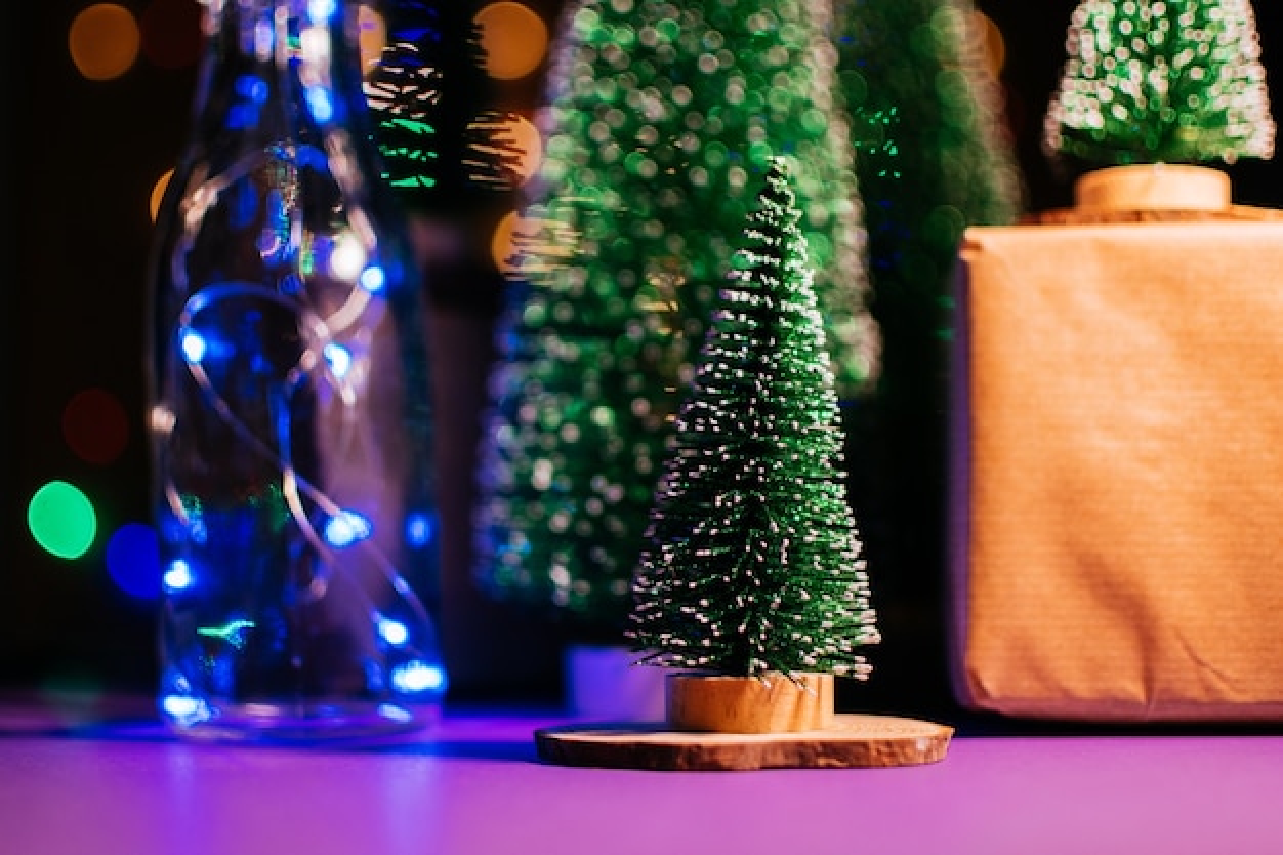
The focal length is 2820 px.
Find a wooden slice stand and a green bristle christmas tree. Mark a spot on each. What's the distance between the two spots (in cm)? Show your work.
Wooden slice stand: at (749, 733), depth: about 60.2 cm
Green bristle christmas tree: at (753, 548), depth: about 61.2 cm
Gap across the image: about 3.9 cm
Depth gap = 61.2 - 60.2 = 1.0 cm
Straight-line distance = sqrt(gap across the image^2 + depth gap^2) = sqrt(3.9^2 + 1.0^2) = 4.0 cm
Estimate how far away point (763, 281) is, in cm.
61.8
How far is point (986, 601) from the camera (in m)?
0.643
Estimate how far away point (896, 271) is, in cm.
76.6
